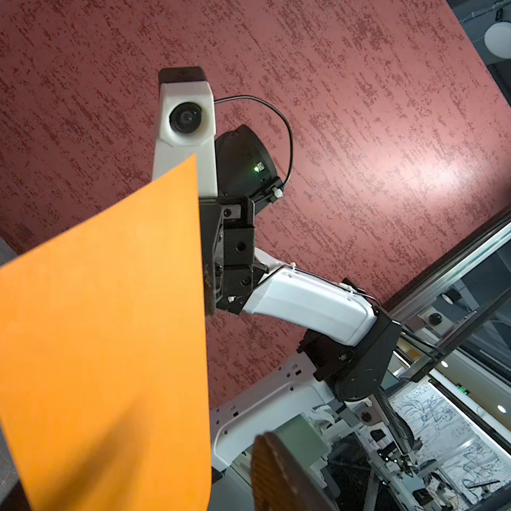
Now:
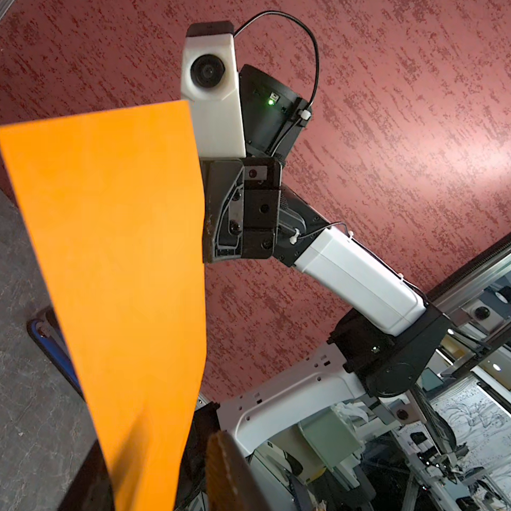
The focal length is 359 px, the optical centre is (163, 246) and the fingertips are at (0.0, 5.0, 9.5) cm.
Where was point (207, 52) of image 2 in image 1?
[186, 100]
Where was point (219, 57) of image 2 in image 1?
[198, 104]
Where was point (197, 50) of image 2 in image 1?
[176, 98]
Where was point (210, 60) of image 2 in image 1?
[189, 107]
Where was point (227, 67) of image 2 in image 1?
[205, 114]
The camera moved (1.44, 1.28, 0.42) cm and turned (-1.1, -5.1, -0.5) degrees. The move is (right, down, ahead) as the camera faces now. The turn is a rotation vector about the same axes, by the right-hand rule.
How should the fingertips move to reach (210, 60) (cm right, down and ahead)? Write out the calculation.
Same point in image 1: (189, 107)
Lens distortion: small, but non-square pixels can throw off triangulation
Depth ≈ 22.3 cm
Right of the camera ≈ 2.9 cm
Down from the camera ≈ -10.8 cm
Offset = (right, down, depth) - fingertips = (2.9, -10.8, 22.3) - (0.0, 5.0, 9.5) = (2.9, -15.8, 12.8) cm
Is that point where the fingertips would close? no
